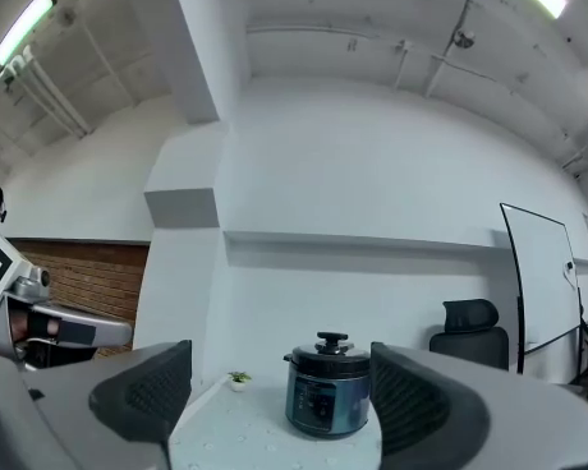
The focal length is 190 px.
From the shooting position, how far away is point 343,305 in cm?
95.3

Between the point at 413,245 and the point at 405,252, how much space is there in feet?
0.241

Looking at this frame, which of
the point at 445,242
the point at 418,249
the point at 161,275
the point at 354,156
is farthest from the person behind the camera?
the point at 354,156

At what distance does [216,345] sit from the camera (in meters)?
0.808

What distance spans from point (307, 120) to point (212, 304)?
1.308 m

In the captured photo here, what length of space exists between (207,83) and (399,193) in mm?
1187

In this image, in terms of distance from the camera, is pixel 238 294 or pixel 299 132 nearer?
pixel 238 294

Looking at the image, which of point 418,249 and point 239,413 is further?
point 418,249

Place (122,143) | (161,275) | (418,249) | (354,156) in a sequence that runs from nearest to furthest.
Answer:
(161,275) → (418,249) → (354,156) → (122,143)

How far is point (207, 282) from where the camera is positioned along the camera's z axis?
807 mm

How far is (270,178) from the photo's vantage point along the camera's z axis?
106.3cm

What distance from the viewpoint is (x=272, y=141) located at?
3.882ft

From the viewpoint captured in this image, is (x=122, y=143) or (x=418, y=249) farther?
(x=122, y=143)

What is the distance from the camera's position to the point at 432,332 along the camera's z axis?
2.912 feet

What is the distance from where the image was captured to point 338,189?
103.7 cm

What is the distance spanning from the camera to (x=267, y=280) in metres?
1.002

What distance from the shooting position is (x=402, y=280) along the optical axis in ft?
3.290

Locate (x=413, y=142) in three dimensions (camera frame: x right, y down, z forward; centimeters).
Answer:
(85.5, -66.6, 122.2)

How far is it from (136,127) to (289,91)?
146.4 cm

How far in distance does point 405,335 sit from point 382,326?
147 millimetres

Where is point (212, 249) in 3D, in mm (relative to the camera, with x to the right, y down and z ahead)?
(-386, 67, 870)

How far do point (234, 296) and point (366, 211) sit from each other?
0.828 m

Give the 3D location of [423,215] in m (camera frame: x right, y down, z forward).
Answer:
(0.726, -0.119, 0.990)
